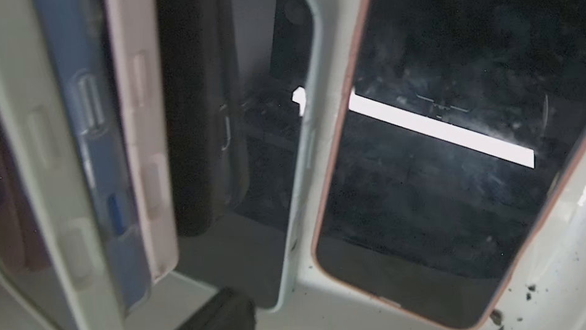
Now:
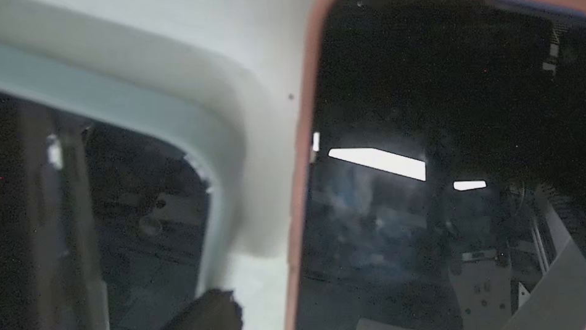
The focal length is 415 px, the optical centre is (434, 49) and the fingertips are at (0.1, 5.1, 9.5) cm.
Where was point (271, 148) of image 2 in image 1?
out of view
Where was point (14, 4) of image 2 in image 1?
out of view
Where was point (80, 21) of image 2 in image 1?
out of view
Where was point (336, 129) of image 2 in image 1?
out of view
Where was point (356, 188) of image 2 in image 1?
[395, 40]
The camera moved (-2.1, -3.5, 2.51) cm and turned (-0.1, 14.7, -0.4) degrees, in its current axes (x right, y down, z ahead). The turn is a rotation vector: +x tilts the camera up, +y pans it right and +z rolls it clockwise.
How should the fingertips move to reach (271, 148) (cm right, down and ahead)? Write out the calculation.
Match in image 1: out of view, so can't triangulate
Estimated depth ~ 9.9 cm
Right of the camera ~ -3.9 cm
Down from the camera ~ 2.2 cm
From the fingertips = (right, down, depth) - fingertips = (-3.9, 2.2, 9.9) - (0.1, 5.1, 9.5) = (-4.0, -2.9, 0.4) cm
If I closed now, would that point be between the fingertips? no
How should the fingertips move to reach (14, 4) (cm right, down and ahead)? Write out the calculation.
Match in image 1: out of view, so can't triangulate
Estimated depth ~ 7.7 cm
Right of the camera = (x - centre x) * depth / focal length = (14 - 434) * 7.7 / 415 = -7.8 cm
Down from the camera = (y - centre y) * depth / focal length = (4 - 49) * 7.7 / 415 = -0.8 cm
From the fingertips = (right, down, depth) - fingertips = (-7.8, -0.8, 7.7) - (0.1, 5.1, 9.5) = (-7.9, -5.9, -1.8) cm
If I closed now, would that point be between the fingertips? no
